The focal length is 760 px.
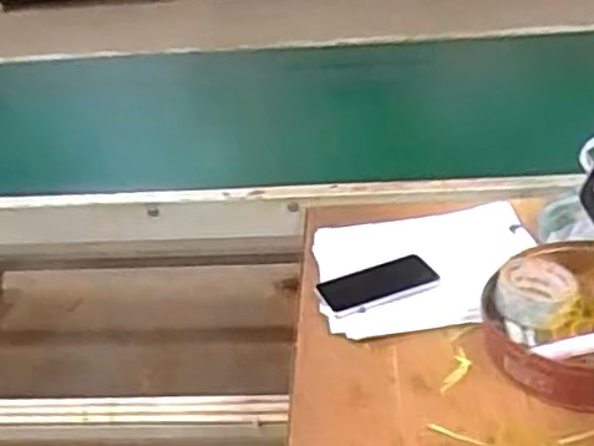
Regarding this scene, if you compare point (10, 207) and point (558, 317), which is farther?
point (10, 207)

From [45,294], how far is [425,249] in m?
1.74

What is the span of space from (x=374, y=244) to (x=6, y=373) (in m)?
1.50

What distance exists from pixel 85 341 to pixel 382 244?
1.43 m

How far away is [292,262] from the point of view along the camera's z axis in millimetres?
2301

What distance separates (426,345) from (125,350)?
1498 mm

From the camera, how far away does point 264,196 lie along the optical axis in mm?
1317

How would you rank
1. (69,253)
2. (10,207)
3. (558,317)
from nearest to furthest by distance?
(558,317), (10,207), (69,253)

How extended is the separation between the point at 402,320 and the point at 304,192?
0.41m

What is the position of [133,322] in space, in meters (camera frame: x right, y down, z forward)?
(-0.540, 0.328, 2.514)

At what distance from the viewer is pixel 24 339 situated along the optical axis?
90.17 inches

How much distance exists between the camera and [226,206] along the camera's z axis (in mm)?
1315

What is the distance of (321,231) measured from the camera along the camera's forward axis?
115.3 centimetres

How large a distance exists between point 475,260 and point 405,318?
0.501 feet

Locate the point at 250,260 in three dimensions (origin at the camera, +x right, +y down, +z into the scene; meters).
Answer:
(-0.138, 0.114, 2.274)

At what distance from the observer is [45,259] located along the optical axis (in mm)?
2270

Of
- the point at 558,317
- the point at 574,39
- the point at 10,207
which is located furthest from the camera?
the point at 574,39

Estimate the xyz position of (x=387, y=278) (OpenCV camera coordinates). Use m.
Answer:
(0.127, 0.078, 1.061)

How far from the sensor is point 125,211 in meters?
1.33

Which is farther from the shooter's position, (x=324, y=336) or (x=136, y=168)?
(x=136, y=168)

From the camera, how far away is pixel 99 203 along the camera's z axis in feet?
4.33

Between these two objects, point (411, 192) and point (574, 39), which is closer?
point (411, 192)

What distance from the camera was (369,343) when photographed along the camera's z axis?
966mm
